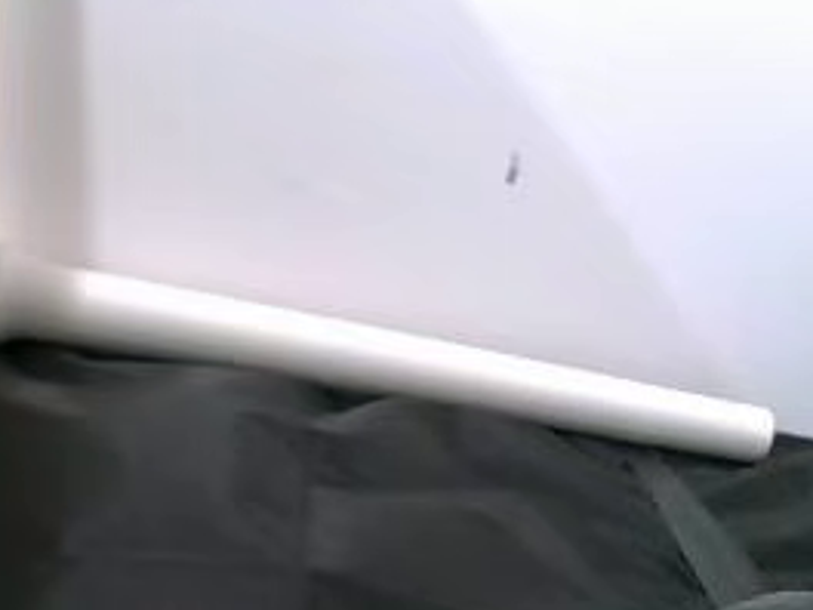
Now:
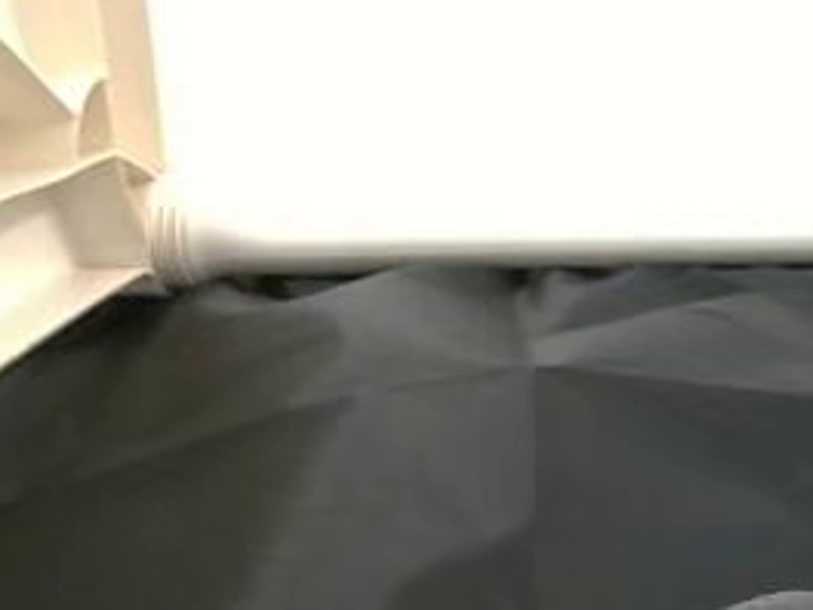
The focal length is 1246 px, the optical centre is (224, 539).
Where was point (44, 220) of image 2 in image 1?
out of view
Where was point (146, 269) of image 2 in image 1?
out of view
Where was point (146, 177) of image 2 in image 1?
out of view
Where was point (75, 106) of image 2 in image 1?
out of view
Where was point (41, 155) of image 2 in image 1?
out of view
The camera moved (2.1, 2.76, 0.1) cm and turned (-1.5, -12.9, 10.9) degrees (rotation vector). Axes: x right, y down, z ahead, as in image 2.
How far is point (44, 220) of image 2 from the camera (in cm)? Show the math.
In image 1: out of view, so can't triangulate
Depth: about 51.6 cm
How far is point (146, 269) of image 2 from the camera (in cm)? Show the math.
In image 1: out of view, so can't triangulate
Depth: about 56.2 cm
